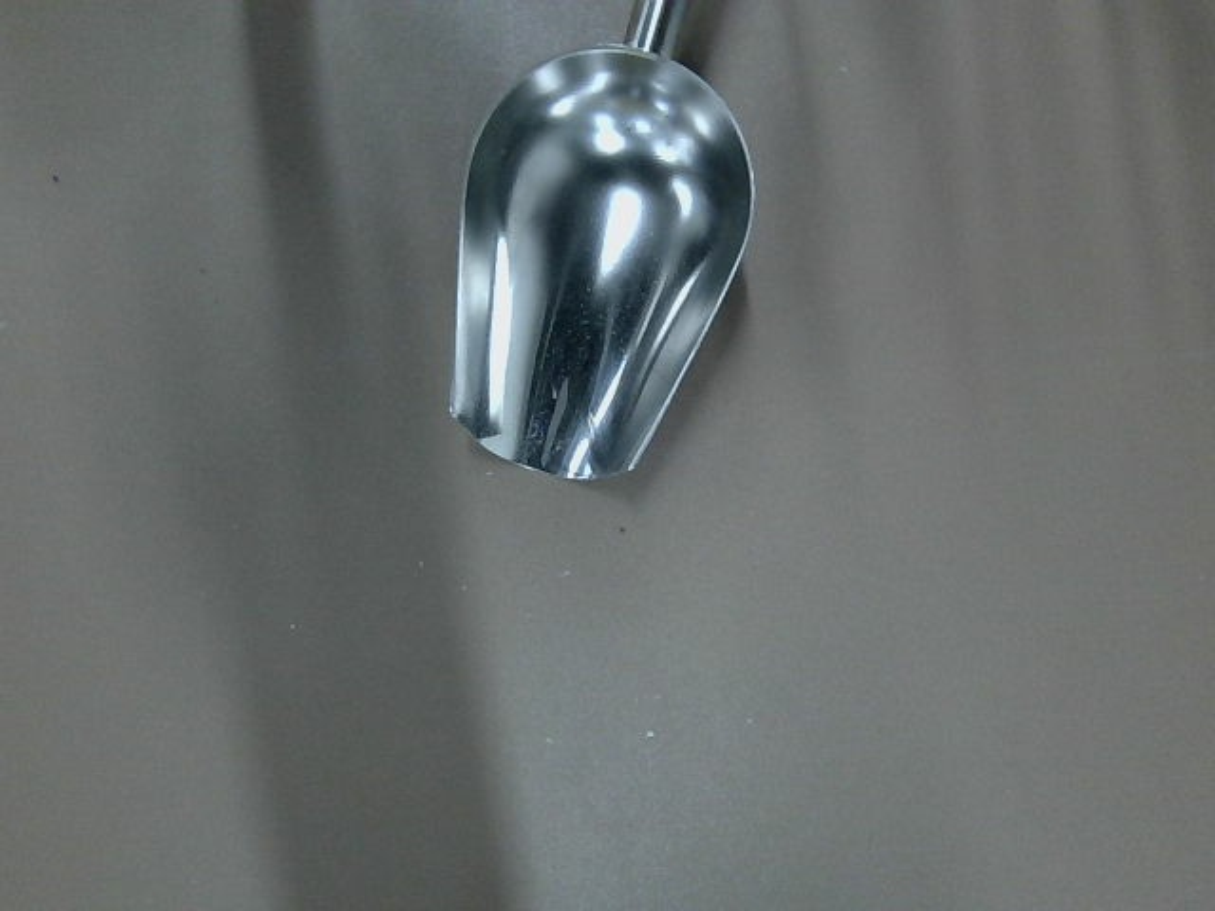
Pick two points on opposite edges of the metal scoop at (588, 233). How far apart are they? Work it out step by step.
Real size ≈ 9.5 cm
Edges: (462, 215), (740, 256)
Apparent size = √((740 − 462)² + (256 − 215)²) = 281 px
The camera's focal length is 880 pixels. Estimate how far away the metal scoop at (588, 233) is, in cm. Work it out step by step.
Depth = focal length × real size / apparent size = 880 × 9.5 / 281 = 29.8 cm
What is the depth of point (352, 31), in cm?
32.7
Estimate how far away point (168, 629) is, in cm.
33.3
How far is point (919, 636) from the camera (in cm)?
33.6
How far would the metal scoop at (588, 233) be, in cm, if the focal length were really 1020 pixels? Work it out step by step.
Depth = focal length × real size / apparent size = 1020 × 9.5 / 281 = 34.5 cm
